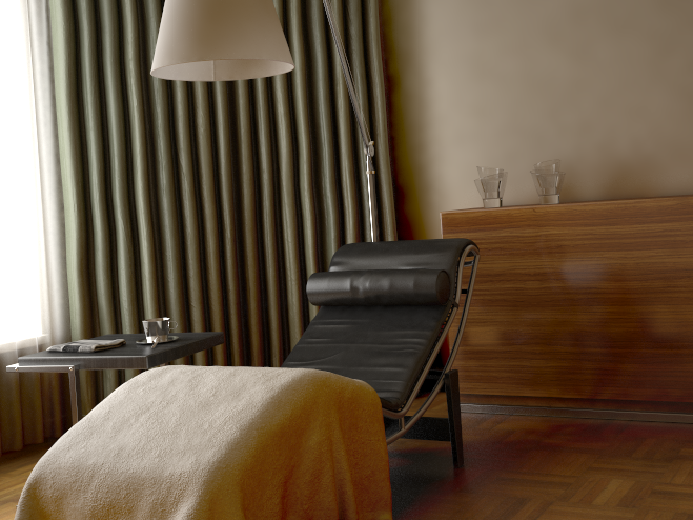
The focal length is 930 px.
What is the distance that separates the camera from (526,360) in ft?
13.1

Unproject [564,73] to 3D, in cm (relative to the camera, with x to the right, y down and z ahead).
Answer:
(101, -87, 422)

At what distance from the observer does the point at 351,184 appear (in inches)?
175

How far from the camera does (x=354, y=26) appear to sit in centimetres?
443

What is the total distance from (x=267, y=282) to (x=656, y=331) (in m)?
1.80

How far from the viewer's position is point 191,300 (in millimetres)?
4284

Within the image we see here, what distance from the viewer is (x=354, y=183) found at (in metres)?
4.46

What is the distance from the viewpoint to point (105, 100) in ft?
13.7

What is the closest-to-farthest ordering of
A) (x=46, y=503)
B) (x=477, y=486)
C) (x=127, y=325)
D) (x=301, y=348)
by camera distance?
(x=46, y=503) → (x=477, y=486) → (x=301, y=348) → (x=127, y=325)

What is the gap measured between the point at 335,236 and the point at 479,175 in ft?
2.47

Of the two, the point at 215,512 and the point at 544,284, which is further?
the point at 544,284

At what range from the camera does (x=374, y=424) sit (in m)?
2.81

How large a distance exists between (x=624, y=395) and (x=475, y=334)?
68cm

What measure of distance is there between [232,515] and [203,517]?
0.24 feet

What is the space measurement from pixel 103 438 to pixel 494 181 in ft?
7.23

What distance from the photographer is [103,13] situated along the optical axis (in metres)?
4.13

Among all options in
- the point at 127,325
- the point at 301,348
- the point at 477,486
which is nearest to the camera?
the point at 477,486

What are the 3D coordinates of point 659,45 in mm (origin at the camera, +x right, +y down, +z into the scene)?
(1386, -945, 3990)

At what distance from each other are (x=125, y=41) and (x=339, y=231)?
1304mm

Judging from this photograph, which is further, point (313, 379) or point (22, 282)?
point (22, 282)

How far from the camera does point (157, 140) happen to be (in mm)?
4217

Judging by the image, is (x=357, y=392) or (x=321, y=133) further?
(x=321, y=133)

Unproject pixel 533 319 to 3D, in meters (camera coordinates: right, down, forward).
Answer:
(0.80, 0.25, 3.95)
